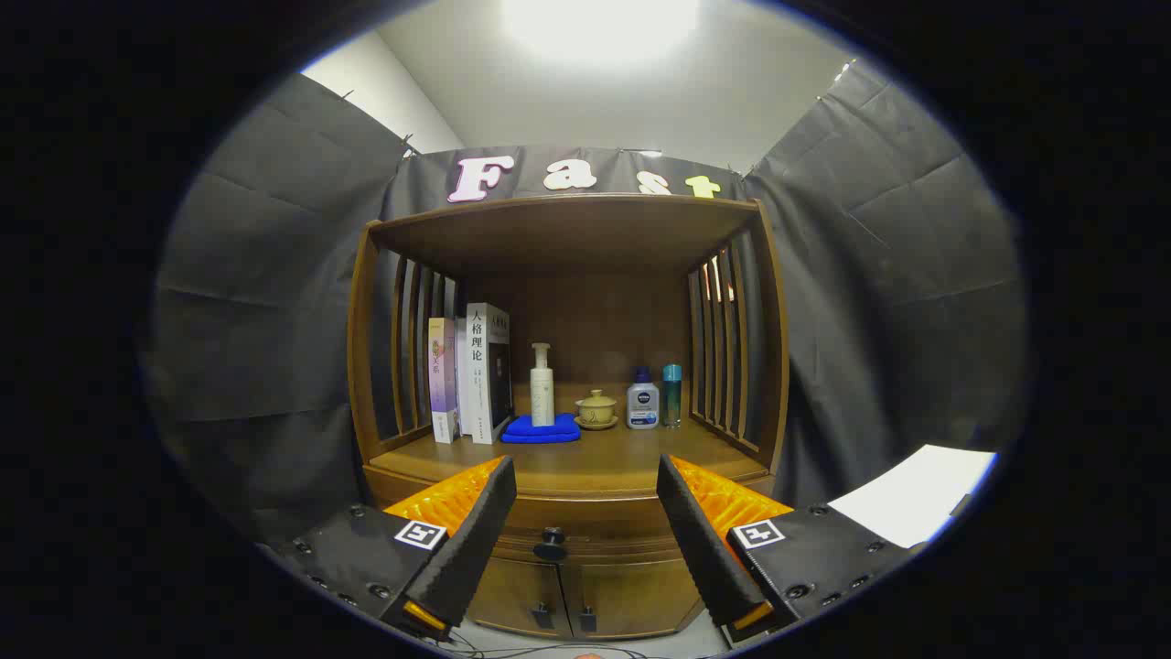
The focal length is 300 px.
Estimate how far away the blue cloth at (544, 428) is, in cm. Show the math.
True size ~ 12.5 cm
Opposite edges: (504, 430), (579, 427)
Size in pixels = sqrt((579 - 504)**2 + (430 - 427)**2) = 75 px
Depth = focal length * true size / size in pixels = 300 * 12.5 / 75 = 50.0 cm
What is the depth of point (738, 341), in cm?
40.6
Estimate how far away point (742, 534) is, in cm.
6.3
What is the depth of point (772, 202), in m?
1.062
